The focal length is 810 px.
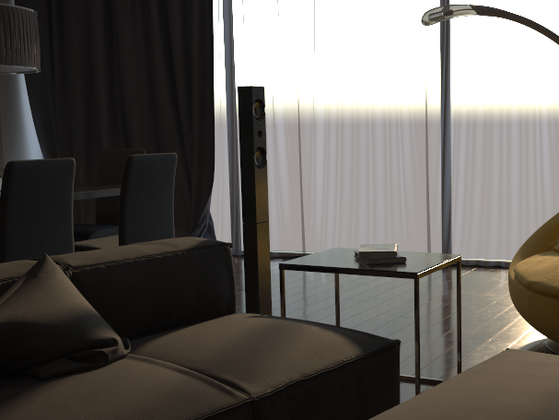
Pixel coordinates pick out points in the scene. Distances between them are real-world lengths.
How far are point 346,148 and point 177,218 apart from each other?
5.40 ft

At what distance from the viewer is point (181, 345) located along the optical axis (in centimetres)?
255

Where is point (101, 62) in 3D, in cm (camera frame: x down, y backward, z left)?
(-124, -724, 146)

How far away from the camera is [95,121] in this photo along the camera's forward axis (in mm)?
7445

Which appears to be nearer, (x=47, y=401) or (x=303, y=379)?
(x=47, y=401)

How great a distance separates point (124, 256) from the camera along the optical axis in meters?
2.92

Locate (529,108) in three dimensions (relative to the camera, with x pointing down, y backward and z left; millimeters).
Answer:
(-764, -5834, -1852)

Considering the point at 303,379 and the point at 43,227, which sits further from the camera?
the point at 43,227

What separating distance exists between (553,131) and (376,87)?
143cm

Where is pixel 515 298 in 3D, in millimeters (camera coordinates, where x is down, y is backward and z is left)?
(443, -3893, -1160)

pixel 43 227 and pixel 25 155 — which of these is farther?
pixel 25 155

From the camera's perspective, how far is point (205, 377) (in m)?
2.28

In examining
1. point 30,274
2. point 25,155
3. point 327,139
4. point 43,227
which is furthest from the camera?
point 25,155

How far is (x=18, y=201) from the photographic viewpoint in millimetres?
3788

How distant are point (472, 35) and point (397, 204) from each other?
56.7 inches

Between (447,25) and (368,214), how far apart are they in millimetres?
1623

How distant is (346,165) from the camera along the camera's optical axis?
6.56 metres

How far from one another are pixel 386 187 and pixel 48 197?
3.17 metres

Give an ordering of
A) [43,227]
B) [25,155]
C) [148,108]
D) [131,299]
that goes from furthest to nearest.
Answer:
[25,155], [148,108], [43,227], [131,299]

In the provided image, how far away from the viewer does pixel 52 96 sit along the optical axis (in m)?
7.60

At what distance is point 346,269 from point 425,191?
10.9 ft

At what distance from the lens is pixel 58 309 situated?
2.40m

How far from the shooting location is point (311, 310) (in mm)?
4908
